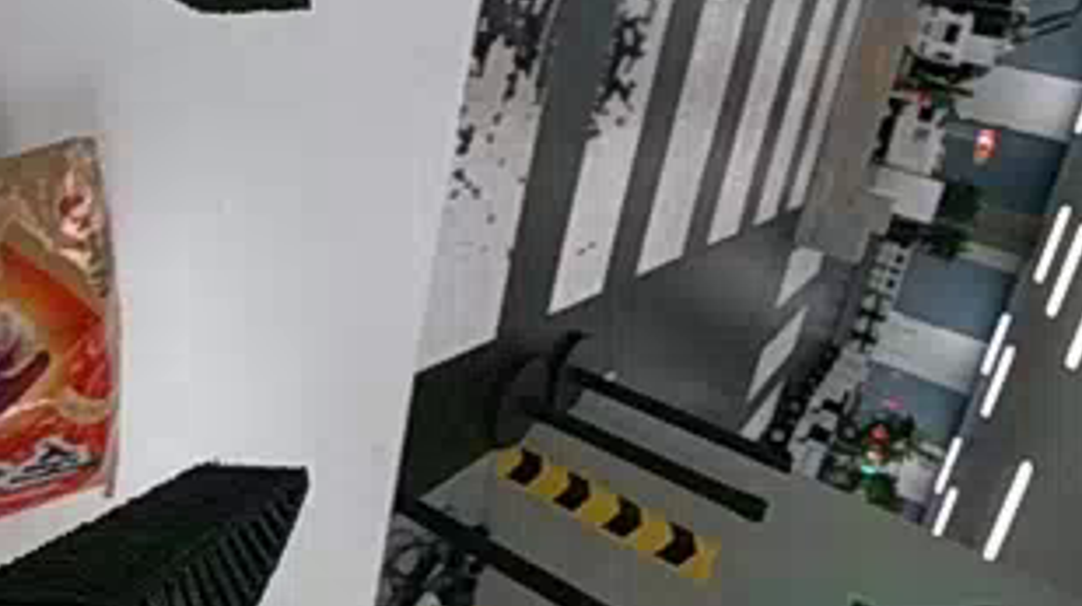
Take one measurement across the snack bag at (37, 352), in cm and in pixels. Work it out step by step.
Real span ≈ 14.7 cm
Edge pixels: (31, 506), (47, 149)
Apparent span = sqrt((47 - 31)^2 + (506 - 149)^2) = 357 px
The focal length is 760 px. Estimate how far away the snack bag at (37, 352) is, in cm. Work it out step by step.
Depth = focal length * real span / apparent span = 760 * 14.7 / 357 = 31.3 cm
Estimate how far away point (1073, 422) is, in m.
6.665
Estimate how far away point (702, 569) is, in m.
2.279
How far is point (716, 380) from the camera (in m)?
5.513
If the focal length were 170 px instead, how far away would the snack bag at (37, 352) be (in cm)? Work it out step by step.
Depth = focal length * real span / apparent span = 170 * 14.7 / 357 = 7.0 cm
